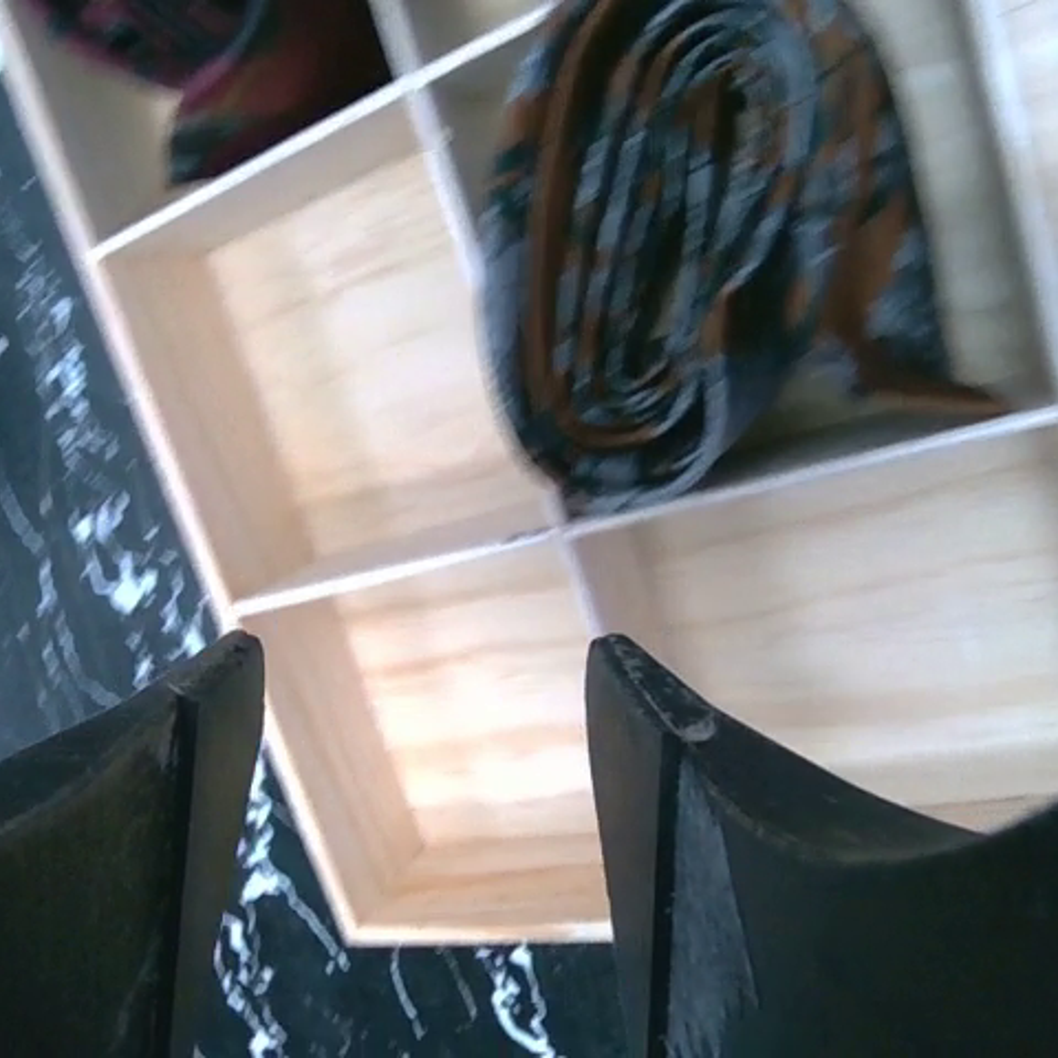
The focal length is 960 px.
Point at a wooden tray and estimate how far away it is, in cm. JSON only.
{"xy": [1041, 600], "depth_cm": 23.4}
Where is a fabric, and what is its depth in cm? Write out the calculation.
Pixel: (704, 232)
Endpoints: (486, 282), (911, 173)
Apparent size = sqrt((911 - 486)^2 + (282 - 173)^2) = 439 px
Real size ≈ 8.8 cm
Depth = focal length * real size / apparent size = 960 * 8.8 / 439 = 19.2 cm
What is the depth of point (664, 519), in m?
0.267
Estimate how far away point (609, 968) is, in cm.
32.5
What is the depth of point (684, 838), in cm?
8.5
